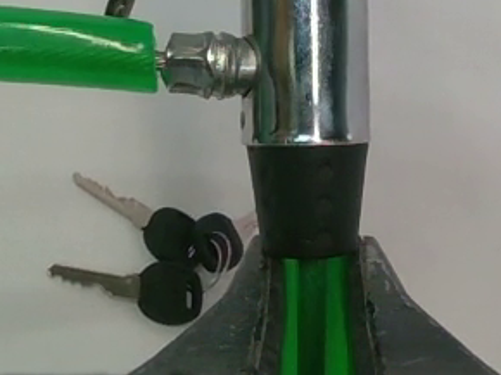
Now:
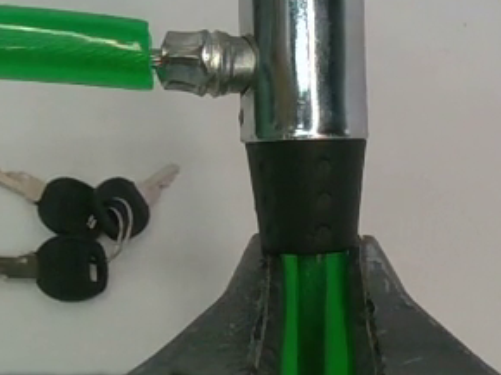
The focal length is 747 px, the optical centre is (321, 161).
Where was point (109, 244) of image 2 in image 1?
[206, 275]
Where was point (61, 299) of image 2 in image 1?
[157, 321]
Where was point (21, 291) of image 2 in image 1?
[123, 309]
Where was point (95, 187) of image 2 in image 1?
[197, 220]
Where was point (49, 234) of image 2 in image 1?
[151, 259]
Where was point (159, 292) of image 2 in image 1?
hidden
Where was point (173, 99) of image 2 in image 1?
hidden
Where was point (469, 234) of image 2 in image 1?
out of view
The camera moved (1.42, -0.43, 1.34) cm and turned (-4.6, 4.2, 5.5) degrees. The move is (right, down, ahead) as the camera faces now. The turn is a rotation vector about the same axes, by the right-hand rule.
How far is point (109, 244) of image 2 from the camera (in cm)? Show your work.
In image 1: (206, 275)
Lens distortion: small
With the camera's turn undone = (206, 275) rotated by (4.6, -4.2, -5.5) degrees = (159, 229)
Shift in x = 159 − 109 = 50 px
Pixels from centre = 159 − 321 = -162 px
Depth = (focal length × move right − pixels from centre × move ahead) ÷ shift = (747 × 1.42 − (-162) × 1.34) ÷ 50 = (1060.74 − (-217.08)) ÷ 50 = 1277.82 ÷ 50 = 25.6 cm
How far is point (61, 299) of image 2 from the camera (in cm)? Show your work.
In image 1: (157, 321)
Lens distortion: small
With the camera's turn undone = (157, 321) rotated by (4.6, -4.2, -5.5) degrees = (115, 279)
Shift in x = 115 − 61 = 54 px
Pixels from centre = 115 − 321 = -206 px
Depth = (focal length × move right − pixels from centre × move ahead) ÷ shift = (747 × 1.42 − (-206) × 1.34) ÷ 54 = (1060.74 − (-276.04)) ÷ 54 = 1336.78 ÷ 54 = 24.8 cm
